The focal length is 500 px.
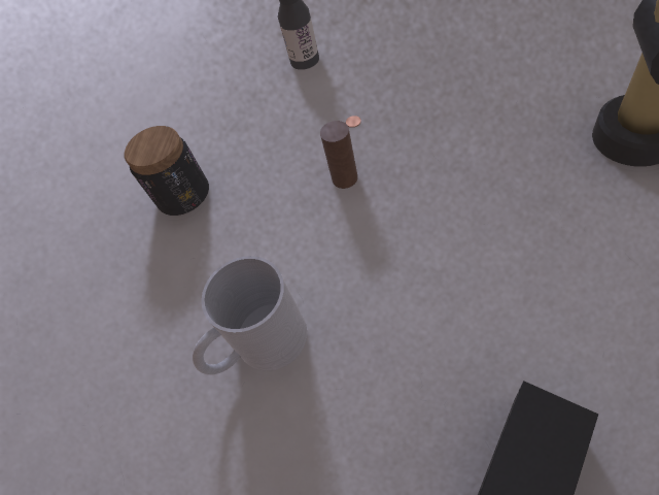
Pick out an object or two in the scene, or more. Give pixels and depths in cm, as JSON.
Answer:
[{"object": "mug", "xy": [246, 305], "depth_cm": 53.1}, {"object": "cylinder", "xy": [339, 154], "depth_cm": 57.3}, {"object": "jar", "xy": [167, 170], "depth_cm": 58.2}]

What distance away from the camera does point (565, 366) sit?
462 mm

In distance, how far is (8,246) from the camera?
670 mm

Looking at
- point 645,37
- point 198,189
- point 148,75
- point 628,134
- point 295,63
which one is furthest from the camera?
point 148,75

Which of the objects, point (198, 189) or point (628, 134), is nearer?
point (628, 134)

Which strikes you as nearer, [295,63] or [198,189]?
[198,189]

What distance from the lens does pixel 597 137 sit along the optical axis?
0.58 m

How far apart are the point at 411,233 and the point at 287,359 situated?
0.656 feet

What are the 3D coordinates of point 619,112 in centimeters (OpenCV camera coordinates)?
(32.7, -15.2, 56.1)

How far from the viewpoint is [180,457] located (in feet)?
1.57

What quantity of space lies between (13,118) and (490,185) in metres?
0.77

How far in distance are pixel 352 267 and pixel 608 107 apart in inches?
13.78

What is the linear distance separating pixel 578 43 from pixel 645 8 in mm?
224

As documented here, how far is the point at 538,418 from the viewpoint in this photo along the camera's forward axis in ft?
1.28

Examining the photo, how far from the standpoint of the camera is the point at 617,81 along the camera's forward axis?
2.105 ft

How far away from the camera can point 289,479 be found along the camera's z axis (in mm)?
451

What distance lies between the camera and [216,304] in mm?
479

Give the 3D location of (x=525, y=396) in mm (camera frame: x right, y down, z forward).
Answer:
(158, 120, 399)
